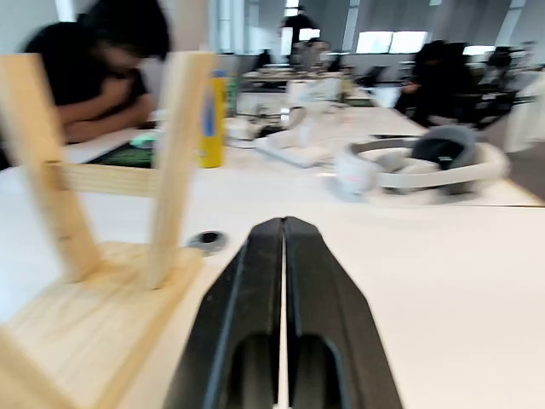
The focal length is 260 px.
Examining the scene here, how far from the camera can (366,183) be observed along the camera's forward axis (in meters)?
0.462

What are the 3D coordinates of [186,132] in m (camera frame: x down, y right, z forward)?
(-0.061, -0.064, 0.186)

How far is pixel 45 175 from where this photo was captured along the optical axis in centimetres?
20.5

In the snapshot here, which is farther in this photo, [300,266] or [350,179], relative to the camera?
[350,179]

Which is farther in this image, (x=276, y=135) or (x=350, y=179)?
(x=276, y=135)

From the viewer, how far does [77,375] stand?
17.6 centimetres

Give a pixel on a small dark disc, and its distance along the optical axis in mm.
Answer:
(206, 241), 378 mm

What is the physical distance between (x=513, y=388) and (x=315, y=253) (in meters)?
0.262

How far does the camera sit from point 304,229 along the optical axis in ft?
0.262

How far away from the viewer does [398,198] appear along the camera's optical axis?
19.15 inches

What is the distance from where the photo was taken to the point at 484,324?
0.257 m

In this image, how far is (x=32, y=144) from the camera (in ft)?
0.647

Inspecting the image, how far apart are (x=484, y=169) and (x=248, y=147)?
0.569 m

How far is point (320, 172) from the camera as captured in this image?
609mm

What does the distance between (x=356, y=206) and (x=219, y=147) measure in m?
0.352

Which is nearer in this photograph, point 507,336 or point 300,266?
point 300,266

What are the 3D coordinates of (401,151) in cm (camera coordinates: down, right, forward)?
(-14.2, 27.3, 56.5)

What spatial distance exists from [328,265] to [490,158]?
0.542 m
